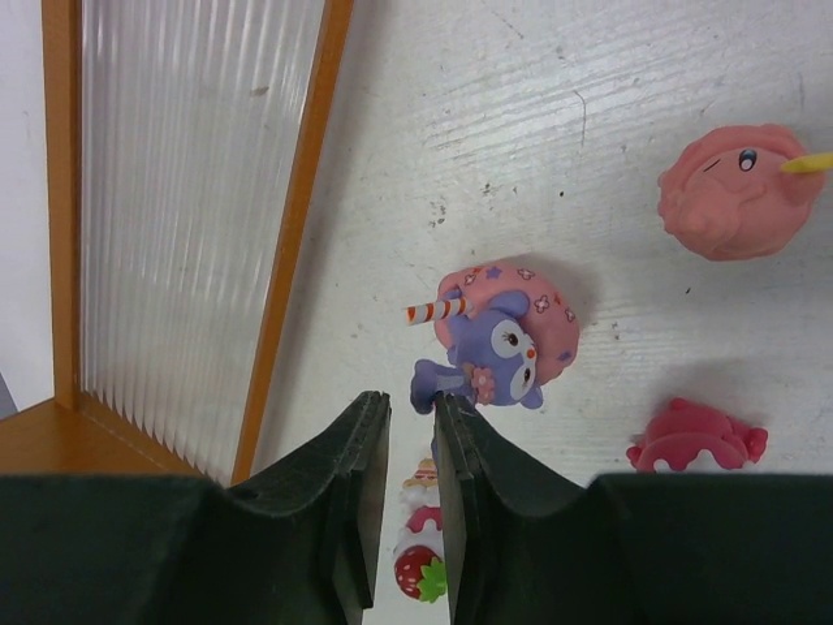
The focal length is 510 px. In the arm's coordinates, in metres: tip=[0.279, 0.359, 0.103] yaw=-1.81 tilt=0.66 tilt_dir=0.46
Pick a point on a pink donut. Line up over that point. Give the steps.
Pink donut: pixel (551, 322)
Going straight down, the gripper lands at: (456, 325)
Error right in the image ≈ 0.029 m
Error up in the image ≈ 0.000 m
Image right, in the arm's axes = (cos(yaw), sin(yaw)) = (cos(-1.81), sin(-1.81)) = (-0.237, -0.972)
Image up, in the arm's axes = (-sin(yaw), cos(yaw)) = (0.972, -0.237)
Move = error right · image right + error up · image up = 0.029 · (-0.237, -0.972) + 0.000 · (0.972, -0.237) = (-0.007, -0.028) m
New position = tip + move = (0.279, 0.359) + (-0.007, -0.028) = (0.272, 0.331) m
Length of the move = √((-0.007)² + (-0.028)²) = 0.029 m
Already lined up (within 0.02 m)? 0.029 ≥ 0.02, so no
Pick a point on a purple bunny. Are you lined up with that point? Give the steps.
Purple bunny: pixel (492, 357)
Going straight down, the gripper lands at: (456, 325)
Error right in the image ≈ 0.016 m
Error up in the image ≈ -0.004 m
Image right, in the arm's axes = (cos(yaw), sin(yaw)) = (cos(-1.81), sin(-1.81)) = (-0.237, -0.972)
Image up, in the arm's axes = (-sin(yaw), cos(yaw)) = (0.972, -0.237)
Move = error right · image right + error up · image up = 0.016 · (-0.237, -0.972) + (-0.004) · (0.972, -0.237) = (-0.008, -0.015) m
New position = tip + move = (0.279, 0.359) + (-0.008, -0.015) = (0.271, 0.344) m
Length of the move = √((-0.008)² + (-0.015)²) = 0.017 m
Lined up (within 0.02 m)? 0.017 < 0.02, so yes
